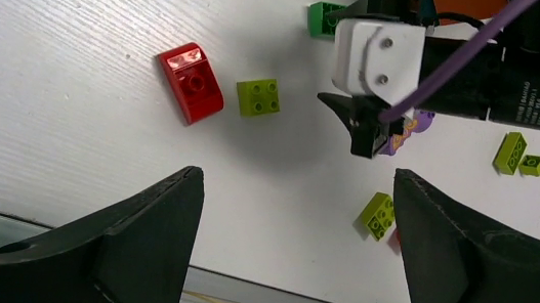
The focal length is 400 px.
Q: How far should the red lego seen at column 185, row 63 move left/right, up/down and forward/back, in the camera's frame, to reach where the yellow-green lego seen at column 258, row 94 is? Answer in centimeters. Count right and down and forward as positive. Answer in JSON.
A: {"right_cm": 5.4, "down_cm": 2.1, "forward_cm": 3.8}
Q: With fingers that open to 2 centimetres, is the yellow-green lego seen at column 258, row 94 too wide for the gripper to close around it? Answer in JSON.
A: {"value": true}
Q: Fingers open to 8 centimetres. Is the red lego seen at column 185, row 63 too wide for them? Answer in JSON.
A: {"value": false}
